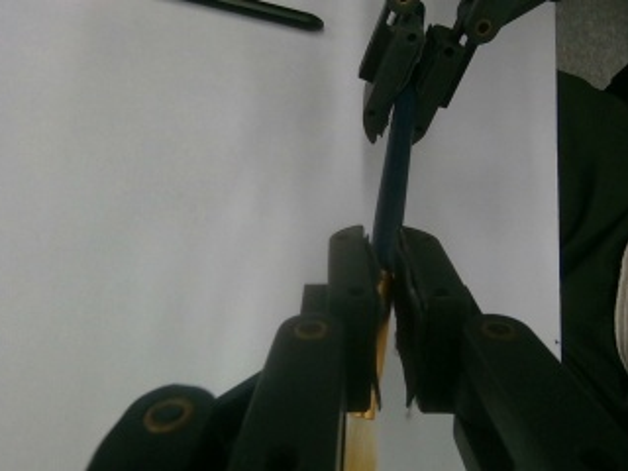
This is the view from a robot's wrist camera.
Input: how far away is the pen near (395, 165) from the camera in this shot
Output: 10.9cm
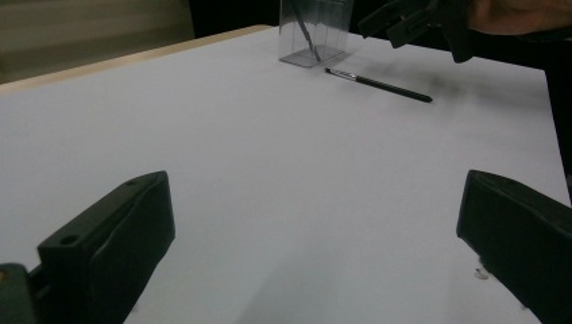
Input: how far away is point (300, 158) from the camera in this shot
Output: 24.9cm
